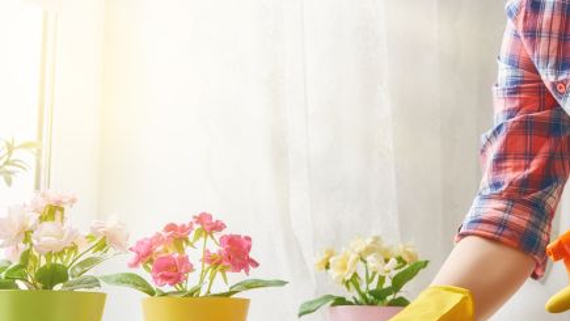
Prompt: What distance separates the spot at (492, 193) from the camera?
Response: 5.6 feet

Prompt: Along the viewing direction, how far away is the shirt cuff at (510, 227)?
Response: 5.5 feet

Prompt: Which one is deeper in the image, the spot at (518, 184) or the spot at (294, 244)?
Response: The spot at (294, 244)

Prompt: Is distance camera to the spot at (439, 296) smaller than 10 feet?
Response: Yes

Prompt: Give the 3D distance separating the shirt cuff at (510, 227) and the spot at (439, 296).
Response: 0.5 feet

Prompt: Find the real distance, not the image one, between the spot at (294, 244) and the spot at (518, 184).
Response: 1.5 feet

